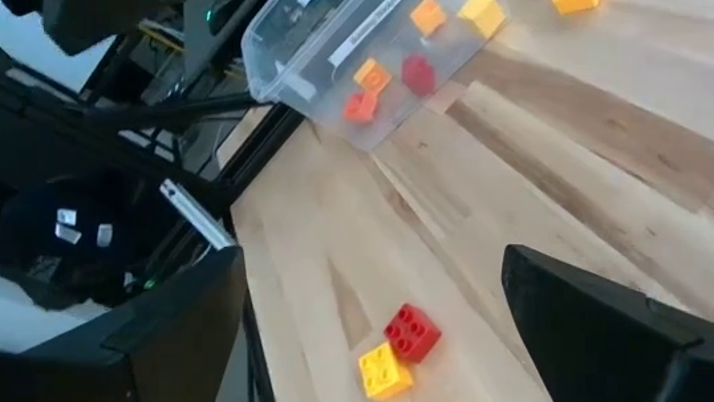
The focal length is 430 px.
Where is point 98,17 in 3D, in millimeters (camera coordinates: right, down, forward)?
(-91, -64, 144)

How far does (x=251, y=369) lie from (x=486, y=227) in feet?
0.972

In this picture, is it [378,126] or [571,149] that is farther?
[378,126]

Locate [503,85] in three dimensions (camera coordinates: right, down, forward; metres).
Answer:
(0.136, -0.108, 0.405)

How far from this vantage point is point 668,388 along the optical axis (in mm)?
63

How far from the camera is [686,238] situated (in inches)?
10.27

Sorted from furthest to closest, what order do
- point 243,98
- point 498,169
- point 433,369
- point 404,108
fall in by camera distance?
point 243,98, point 404,108, point 498,169, point 433,369

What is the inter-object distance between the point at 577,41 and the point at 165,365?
40.8 centimetres

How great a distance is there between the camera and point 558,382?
0.288ft

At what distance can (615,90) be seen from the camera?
0.330 metres

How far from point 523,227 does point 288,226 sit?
0.303 meters

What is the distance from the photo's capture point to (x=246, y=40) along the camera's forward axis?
0.505 m

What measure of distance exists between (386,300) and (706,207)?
23.6cm

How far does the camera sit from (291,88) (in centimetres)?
40.2

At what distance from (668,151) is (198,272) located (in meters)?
0.312

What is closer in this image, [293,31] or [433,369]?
[433,369]

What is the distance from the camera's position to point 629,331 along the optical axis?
6.9cm

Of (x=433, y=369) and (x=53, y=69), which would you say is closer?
(x=433, y=369)

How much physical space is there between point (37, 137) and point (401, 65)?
0.456 m

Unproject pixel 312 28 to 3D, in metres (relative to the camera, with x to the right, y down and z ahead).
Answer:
(-0.057, -0.220, 0.539)

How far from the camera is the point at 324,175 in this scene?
539 mm

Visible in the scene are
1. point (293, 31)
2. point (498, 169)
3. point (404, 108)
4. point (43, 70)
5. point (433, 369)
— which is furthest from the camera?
point (43, 70)

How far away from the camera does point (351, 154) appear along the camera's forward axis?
0.520 metres
